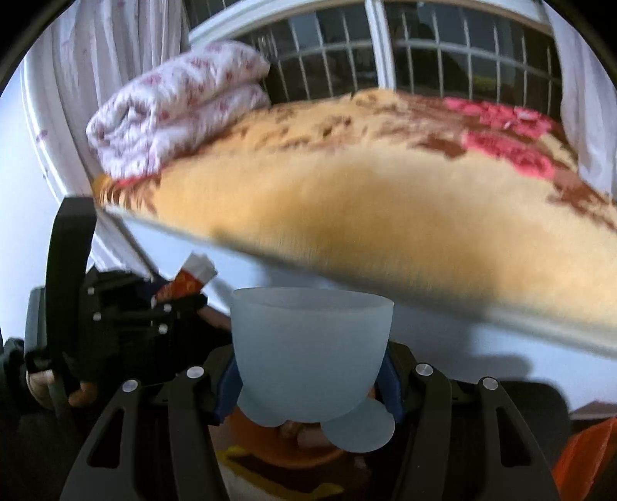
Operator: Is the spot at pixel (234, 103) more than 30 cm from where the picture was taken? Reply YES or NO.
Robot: YES.
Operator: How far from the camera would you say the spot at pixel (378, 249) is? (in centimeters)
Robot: Somewhere near 17.2 cm.
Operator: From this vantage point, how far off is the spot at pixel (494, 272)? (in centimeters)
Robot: Approximately 13.0 cm.
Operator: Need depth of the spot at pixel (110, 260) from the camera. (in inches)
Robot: Maybe 26.0 in.
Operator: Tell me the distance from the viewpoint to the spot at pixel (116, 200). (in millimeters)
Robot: Looks like 428 mm.
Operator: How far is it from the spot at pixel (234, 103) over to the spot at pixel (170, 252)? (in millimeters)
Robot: About 492 mm, straight-line.
